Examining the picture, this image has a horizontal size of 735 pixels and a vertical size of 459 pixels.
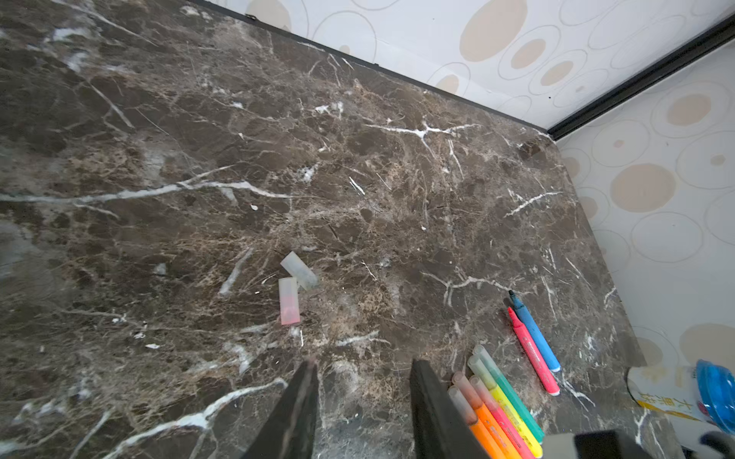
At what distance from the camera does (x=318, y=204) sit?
27.3 cm

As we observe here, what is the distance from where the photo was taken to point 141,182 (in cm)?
20.1

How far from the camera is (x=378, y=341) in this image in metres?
0.257

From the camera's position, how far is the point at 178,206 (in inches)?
8.21

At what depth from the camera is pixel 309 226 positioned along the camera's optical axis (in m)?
0.260

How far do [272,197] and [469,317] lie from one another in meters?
0.272

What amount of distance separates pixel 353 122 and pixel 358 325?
0.235m

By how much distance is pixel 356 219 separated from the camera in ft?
0.951

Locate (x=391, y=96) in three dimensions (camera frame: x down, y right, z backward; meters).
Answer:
(-0.190, 0.041, -0.392)

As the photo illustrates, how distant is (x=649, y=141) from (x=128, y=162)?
924 mm

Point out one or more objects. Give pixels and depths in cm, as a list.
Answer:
- uncapped blue pen (534,332): 36.5 cm

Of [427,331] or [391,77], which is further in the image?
[391,77]

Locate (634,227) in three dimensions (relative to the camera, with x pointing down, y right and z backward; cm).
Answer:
(-0.4, 63.4, -60.0)

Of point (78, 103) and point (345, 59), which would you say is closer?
point (78, 103)

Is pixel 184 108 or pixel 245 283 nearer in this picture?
pixel 245 283

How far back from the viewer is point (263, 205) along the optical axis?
24.3cm

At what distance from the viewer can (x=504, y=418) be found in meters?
0.290

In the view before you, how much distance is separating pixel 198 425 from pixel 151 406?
3.1cm
